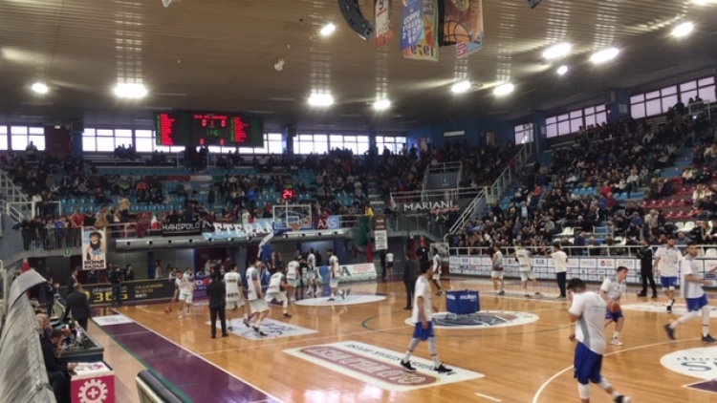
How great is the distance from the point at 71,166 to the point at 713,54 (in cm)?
3227

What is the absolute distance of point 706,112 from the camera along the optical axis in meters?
30.2

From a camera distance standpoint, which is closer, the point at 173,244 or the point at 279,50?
the point at 279,50

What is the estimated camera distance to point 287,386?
33.8 feet

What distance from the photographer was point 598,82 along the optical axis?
107 ft

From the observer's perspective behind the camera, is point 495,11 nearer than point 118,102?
Yes

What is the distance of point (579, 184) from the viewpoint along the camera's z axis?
32156mm

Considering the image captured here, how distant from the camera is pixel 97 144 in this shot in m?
40.0

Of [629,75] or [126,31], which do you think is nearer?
[126,31]

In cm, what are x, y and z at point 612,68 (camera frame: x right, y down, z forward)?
(1153, -606, 2934)

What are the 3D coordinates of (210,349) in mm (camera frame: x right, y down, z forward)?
(-3268, 3268, 14289)

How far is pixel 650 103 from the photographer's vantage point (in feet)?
114

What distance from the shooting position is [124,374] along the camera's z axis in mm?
12031

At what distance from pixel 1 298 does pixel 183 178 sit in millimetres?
19799

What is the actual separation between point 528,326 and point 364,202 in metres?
24.7

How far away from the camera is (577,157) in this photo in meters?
34.5

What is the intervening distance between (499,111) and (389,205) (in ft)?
29.2

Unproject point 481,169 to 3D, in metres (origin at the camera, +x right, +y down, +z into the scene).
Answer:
(7.57, -1.97, 39.81)

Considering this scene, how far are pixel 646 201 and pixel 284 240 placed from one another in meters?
16.5

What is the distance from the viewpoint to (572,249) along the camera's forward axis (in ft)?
84.3

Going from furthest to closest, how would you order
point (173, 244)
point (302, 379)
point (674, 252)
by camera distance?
point (173, 244) → point (674, 252) → point (302, 379)

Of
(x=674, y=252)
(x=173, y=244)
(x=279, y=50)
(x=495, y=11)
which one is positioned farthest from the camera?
(x=173, y=244)

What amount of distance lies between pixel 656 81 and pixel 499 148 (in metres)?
10.6
